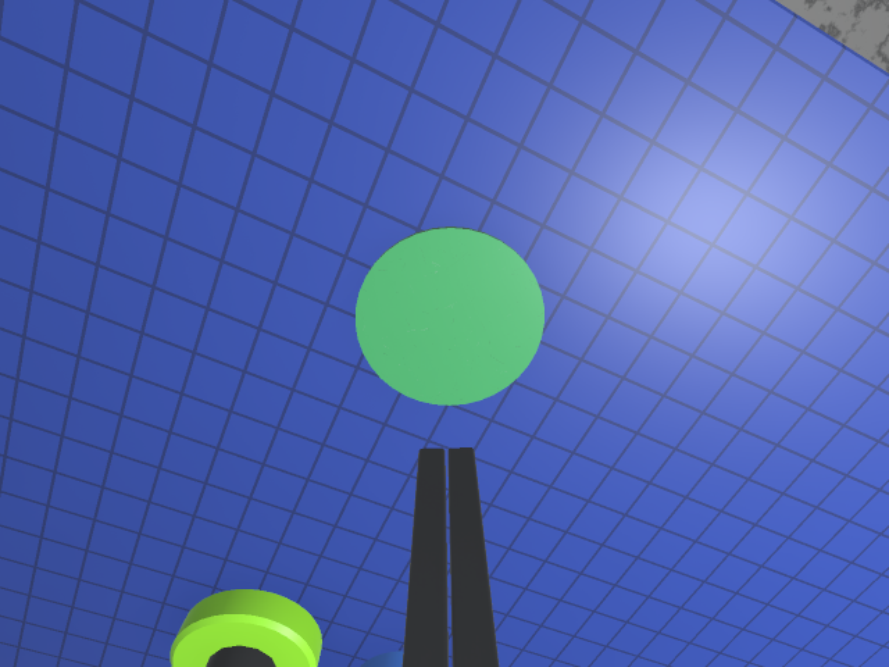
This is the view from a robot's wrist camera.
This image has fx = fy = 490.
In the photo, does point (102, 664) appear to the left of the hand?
Yes.
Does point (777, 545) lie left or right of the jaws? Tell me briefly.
Relative to my fingers, point (777, 545) is on my right.
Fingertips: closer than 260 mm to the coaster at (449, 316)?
Yes.
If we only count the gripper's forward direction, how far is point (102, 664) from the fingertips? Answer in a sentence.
Along where the gripper points, the separation between its tips and point (102, 664) is 120 mm.
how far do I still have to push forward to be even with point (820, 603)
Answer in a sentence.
Along the gripper's pointing direction, point (820, 603) lies ahead of the fingertips by 125 mm.
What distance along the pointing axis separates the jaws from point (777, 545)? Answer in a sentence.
The along-axis distance from the fingertips to point (777, 545) works out to 123 mm.
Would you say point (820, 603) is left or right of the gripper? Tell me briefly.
Measured against the claw, point (820, 603) lies right.
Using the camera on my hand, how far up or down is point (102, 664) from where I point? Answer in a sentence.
Relative to where the jaws point in the wrist view, point (102, 664) is 237 mm down.
